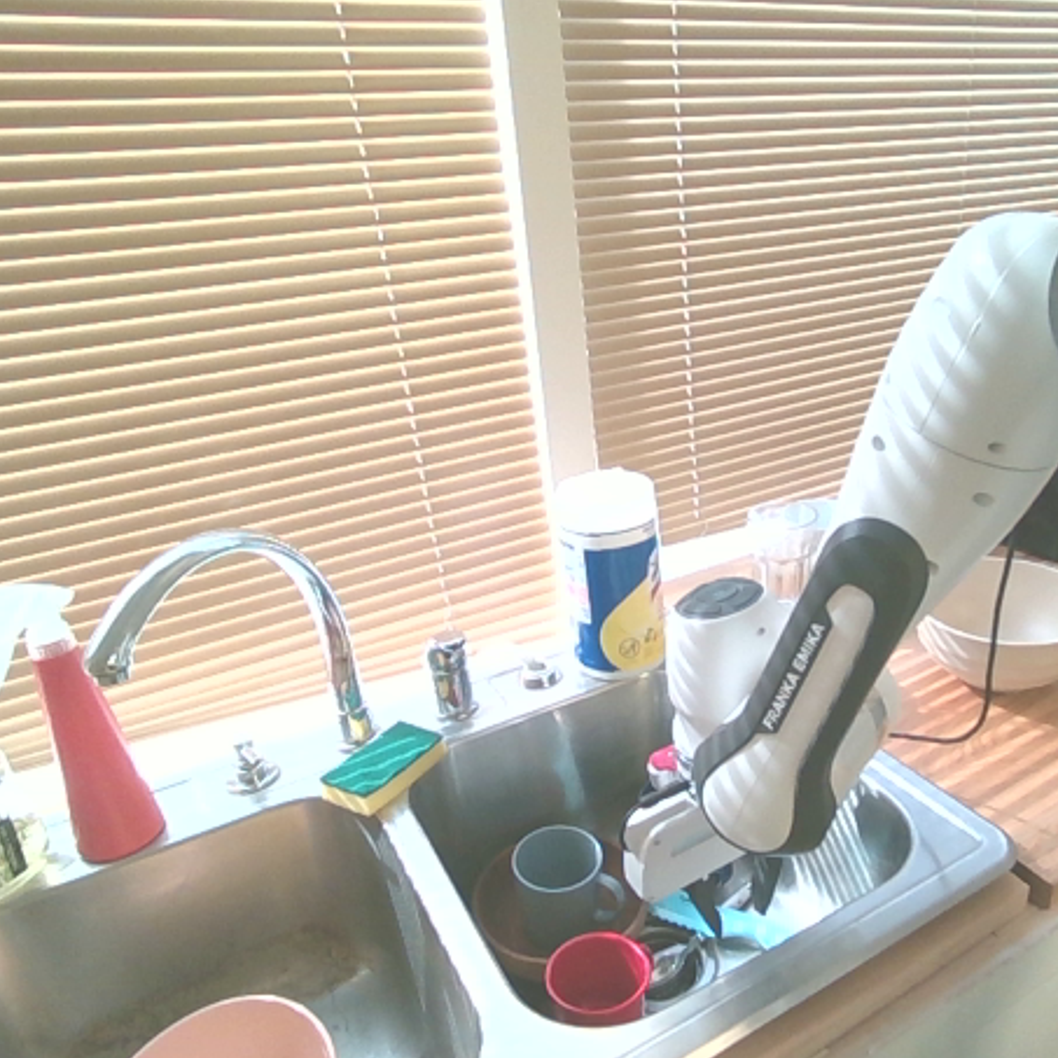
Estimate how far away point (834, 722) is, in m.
0.546
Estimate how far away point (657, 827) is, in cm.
72.9
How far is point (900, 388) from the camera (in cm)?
50.5
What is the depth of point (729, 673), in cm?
67.9
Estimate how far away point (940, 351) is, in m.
0.479
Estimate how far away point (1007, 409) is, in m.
0.471
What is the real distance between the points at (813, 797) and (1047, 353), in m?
0.293
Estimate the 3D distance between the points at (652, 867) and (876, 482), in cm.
39.0
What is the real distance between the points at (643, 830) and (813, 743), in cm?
23.2
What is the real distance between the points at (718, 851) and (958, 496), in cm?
41.1
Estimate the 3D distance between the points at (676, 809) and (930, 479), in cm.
37.3
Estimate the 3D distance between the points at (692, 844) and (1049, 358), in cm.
48.1
